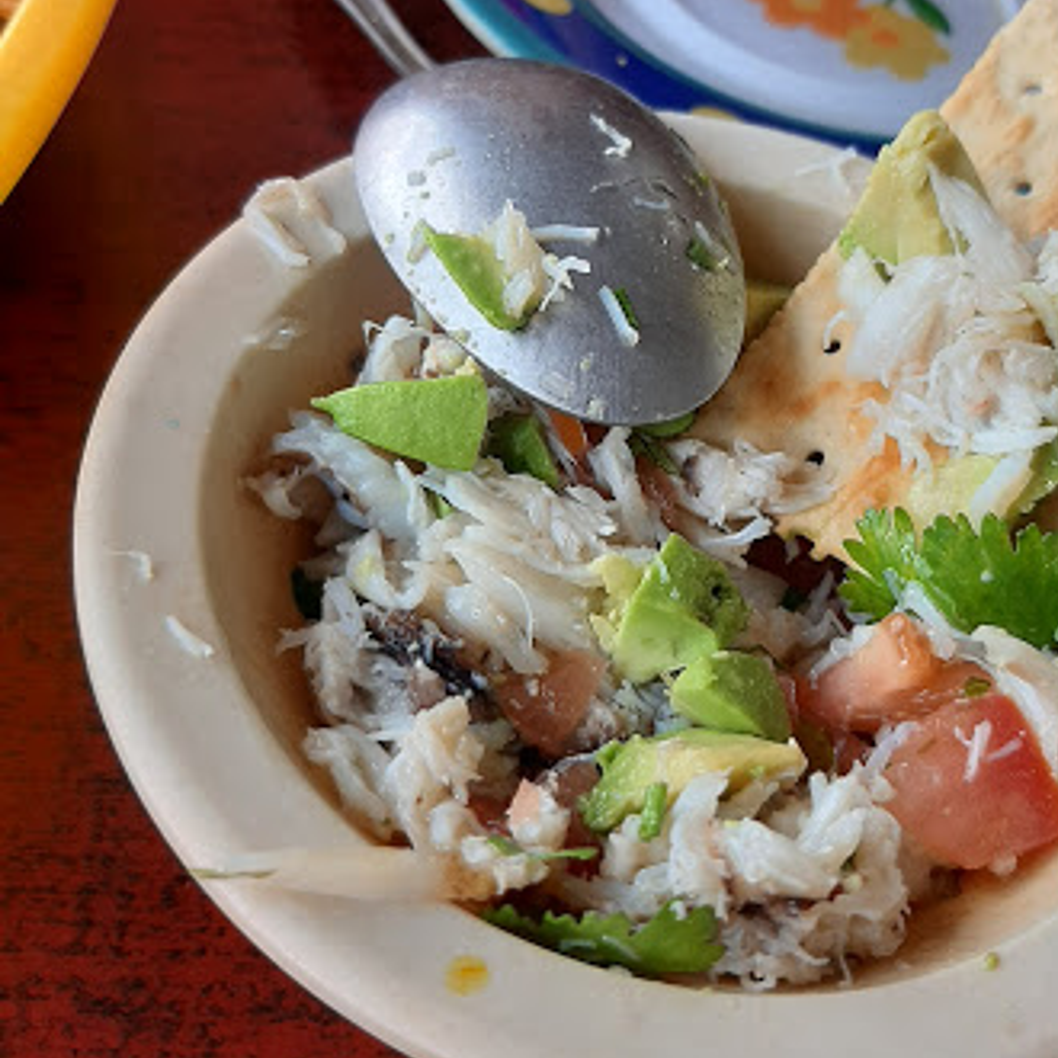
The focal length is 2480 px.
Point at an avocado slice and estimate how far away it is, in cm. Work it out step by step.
Pixel: (681, 767)
Edges: (581, 799), (793, 745)
Size in pixels = sqrt((793 - 581)^2 + (799 - 745)^2) = 219 px
Real size: about 2.4 cm
Depth = focal length * real size / size in pixels = 2480 * 2.4 / 219 = 27.2 cm
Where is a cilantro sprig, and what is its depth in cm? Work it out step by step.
Pixel: (623, 937)
Edges: (488, 921), (719, 947)
Size in pixels = sqrt((719 - 488)^2 + (947 - 921)^2) = 232 px
Real size: about 2.4 cm
Depth = focal length * real size / size in pixels = 2480 * 2.4 / 232 = 25.7 cm
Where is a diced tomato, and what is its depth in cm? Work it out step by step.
Pixel: (883, 681)
Edges: (796, 703), (969, 662)
Size in pixels = sqrt((969 - 796)^2 + (703 - 662)^2) = 178 px
Real size: about 2.0 cm
Depth = focal length * real size / size in pixels = 2480 * 2.0 / 178 = 27.9 cm
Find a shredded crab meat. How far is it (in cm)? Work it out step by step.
Pixel: (966, 338)
Edges: (963, 453), (969, 187)
Size in pixels = sqrt((969 - 963)^2 + (453 - 187)^2) = 266 px
Real size: about 3.2 cm
Depth = focal length * real size / size in pixels = 2480 * 3.2 / 266 = 29.8 cm
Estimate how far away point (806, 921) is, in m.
0.260
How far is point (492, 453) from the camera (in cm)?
30.2
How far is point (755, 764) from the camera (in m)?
0.267
